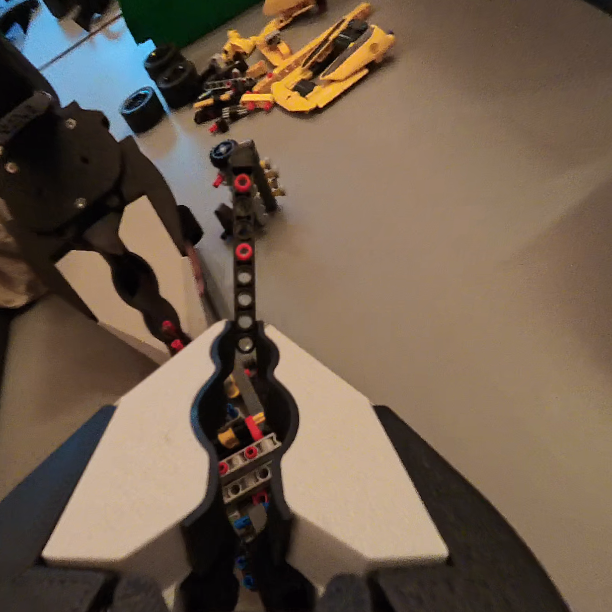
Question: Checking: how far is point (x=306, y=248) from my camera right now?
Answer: ~29 centimetres

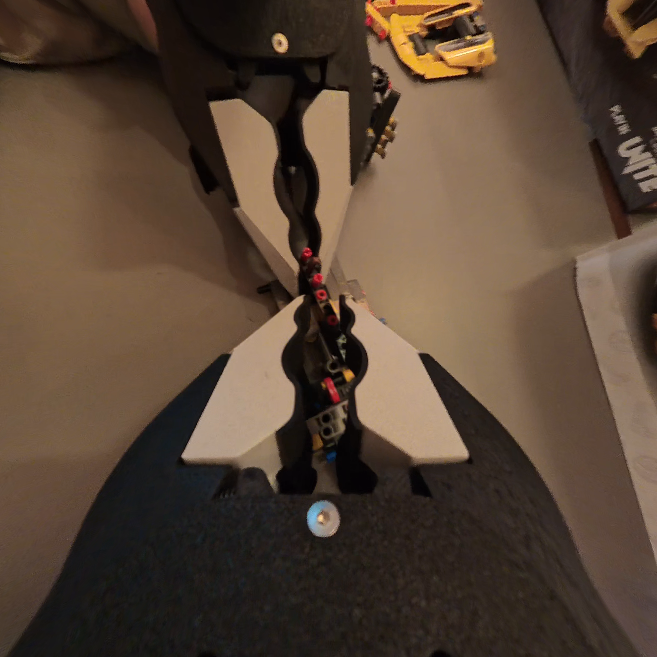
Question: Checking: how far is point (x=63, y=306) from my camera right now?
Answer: ~16 centimetres

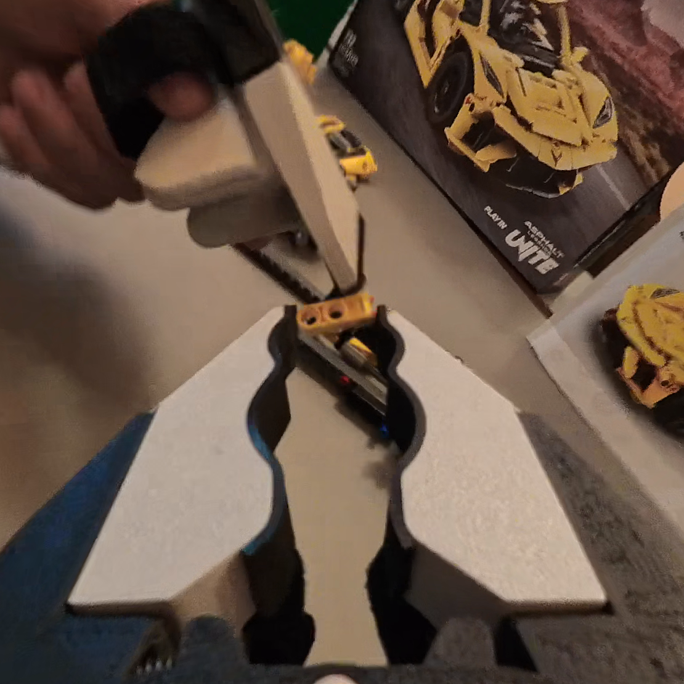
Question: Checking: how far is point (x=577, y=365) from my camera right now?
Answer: ~38 centimetres

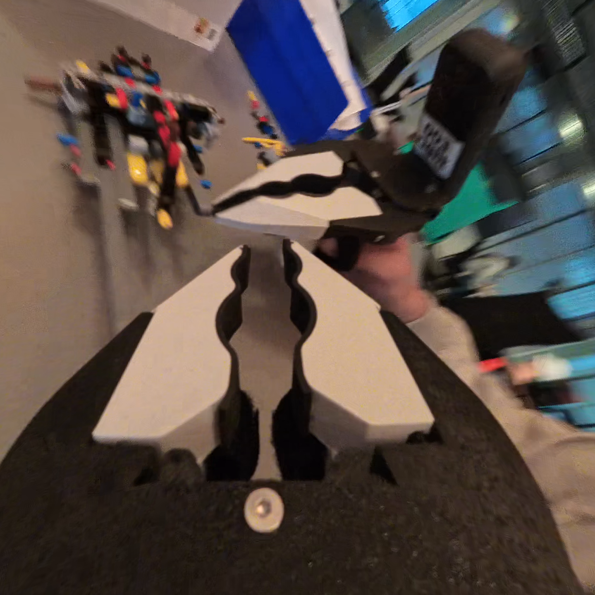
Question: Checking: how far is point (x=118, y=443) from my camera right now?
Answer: ~6 centimetres

